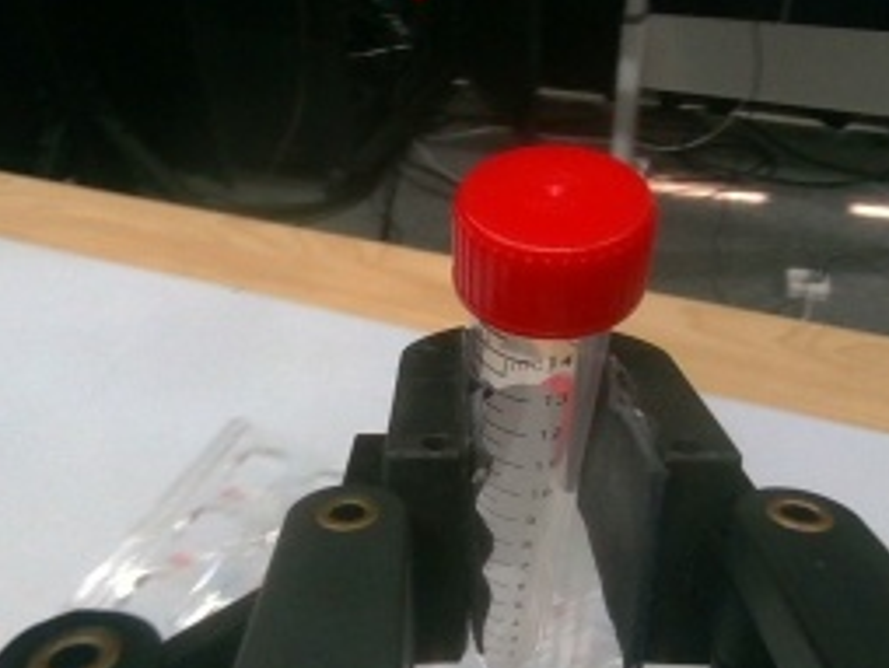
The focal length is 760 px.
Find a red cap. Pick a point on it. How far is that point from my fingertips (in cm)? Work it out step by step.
Where the fingertips would meet: at (513, 399), depth: about 11.2 cm
Red cap: at (554, 208), depth: about 6.4 cm
Ahead = object depth - fingertip depth = 6.4 - 11.2 = -4.8 cm
Right of the fingertips: about 0.0 cm
Down from the fingertips: about -1.9 cm
Straight-line distance = sqrt(ahead^2 + right^2 + down^2) = sqrt((-4.8)^2 + 0.0^2 + (-1.9)^2) = 5.2 cm
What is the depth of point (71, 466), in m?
0.327
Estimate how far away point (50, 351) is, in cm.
39.0
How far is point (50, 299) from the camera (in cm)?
42.7
